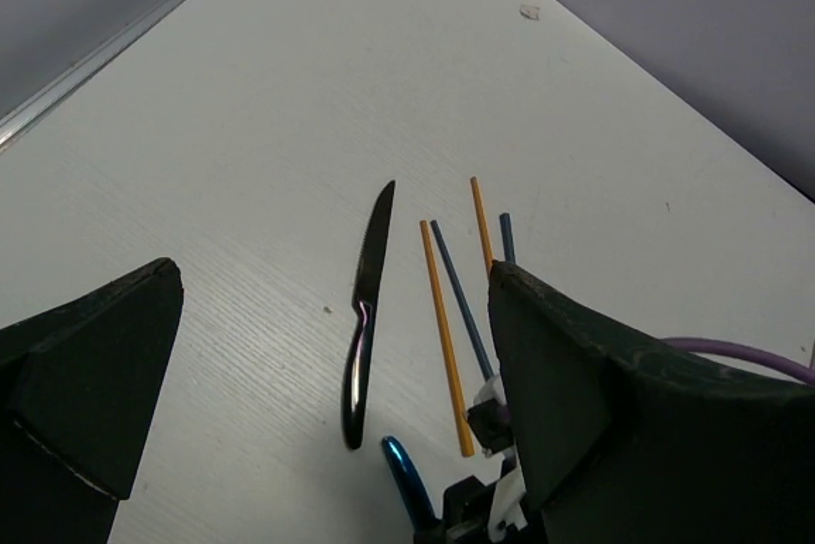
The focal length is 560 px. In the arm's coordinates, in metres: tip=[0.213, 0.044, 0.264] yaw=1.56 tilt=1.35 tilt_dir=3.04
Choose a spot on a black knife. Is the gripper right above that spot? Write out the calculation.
Black knife: at (365, 303)
Going straight down, the gripper lands at: (201, 392)
Offset right in the picture ≈ 0.115 m
Offset up in the picture ≈ 0.071 m
Picture right, in the arm's axes = (cos(yaw), sin(yaw)) = (cos(1.56), sin(1.56)) = (0.011, 1.000)
Picture up, in the arm's axes = (-sin(yaw), cos(yaw)) = (-1.000, 0.011)
Move = offset right × picture right + offset up × picture up = 0.115 × (0.011, 1.000) + 0.071 × (-1.000, 0.011) = (-0.070, 0.116) m
Goal = tip + move = (0.213, 0.044) + (-0.070, 0.116) = (0.143, 0.160) m
Distance to move = √((-0.070)² + 0.116²) = 0.135 m
Lined up (within 0.02 m)? 0.135 ≥ 0.02, so no
